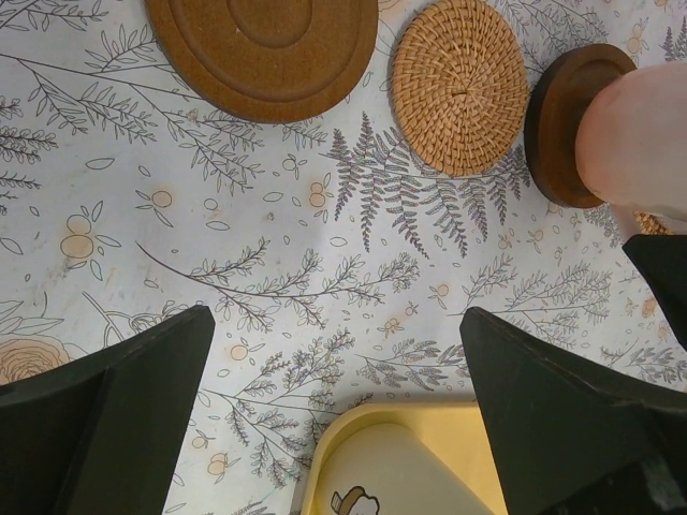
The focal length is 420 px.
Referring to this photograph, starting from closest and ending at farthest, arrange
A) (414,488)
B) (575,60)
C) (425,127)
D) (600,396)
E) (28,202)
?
(600,396), (28,202), (414,488), (425,127), (575,60)

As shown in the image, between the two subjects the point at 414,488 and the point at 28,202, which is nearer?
the point at 28,202

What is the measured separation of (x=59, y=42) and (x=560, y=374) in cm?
21.5

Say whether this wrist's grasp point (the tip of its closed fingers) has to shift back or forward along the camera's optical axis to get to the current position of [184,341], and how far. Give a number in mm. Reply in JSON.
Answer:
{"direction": "back", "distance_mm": 25}

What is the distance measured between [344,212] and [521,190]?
0.132 m

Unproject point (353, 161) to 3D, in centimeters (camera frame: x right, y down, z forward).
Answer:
(0.4, -5.6, 23.1)

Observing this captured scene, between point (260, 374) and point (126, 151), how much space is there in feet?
0.436

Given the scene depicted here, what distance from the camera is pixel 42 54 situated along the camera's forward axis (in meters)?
0.168

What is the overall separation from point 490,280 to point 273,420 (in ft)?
0.556

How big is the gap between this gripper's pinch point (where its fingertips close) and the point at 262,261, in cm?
8.6

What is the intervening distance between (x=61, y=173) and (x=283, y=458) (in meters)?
0.193

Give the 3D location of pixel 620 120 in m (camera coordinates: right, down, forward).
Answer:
(0.153, -0.079, 0.229)

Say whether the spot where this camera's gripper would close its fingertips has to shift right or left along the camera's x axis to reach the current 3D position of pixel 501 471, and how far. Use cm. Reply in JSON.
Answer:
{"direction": "right", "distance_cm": 4.7}

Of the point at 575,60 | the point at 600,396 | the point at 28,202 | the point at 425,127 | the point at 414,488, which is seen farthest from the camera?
the point at 575,60

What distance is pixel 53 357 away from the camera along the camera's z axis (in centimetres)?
19.1

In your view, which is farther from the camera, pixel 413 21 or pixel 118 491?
pixel 413 21

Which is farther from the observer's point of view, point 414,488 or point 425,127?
point 425,127

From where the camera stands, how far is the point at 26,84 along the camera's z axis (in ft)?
0.551

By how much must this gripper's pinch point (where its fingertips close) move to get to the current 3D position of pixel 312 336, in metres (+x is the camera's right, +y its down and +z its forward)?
(-0.015, 0.024, 0.093)

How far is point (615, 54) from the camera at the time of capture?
0.279 meters

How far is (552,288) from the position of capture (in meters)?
0.316

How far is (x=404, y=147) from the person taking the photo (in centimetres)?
24.2

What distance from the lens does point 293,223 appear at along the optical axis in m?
0.225

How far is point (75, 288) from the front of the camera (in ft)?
0.620

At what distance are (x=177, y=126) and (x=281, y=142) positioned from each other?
5.0 cm

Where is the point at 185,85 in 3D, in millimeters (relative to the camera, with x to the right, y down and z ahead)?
(-74, -82, 191)

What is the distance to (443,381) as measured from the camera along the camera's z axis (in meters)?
0.290
